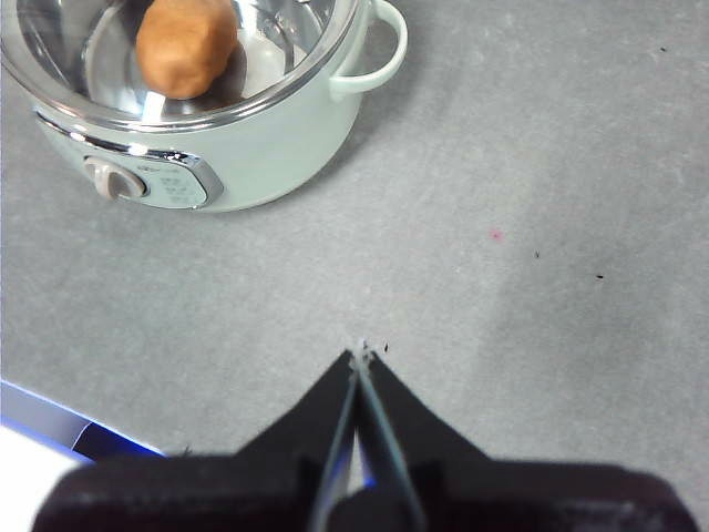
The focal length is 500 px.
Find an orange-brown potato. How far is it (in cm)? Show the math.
Position in the image: (185, 43)
Endpoints: (136, 49), (233, 49)
Apparent size = 233 - 136 = 97 px
True size ≈ 6.7 cm
Distance = focal length · true size / apparent size = 500 · 6.7 / 97 = 34.5 cm
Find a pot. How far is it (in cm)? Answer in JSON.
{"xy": [229, 149], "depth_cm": 31.1}
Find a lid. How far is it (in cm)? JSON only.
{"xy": [68, 49], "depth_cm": 38.3}
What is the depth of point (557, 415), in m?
0.383
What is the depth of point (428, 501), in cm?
6.5
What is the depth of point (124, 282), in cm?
39.9
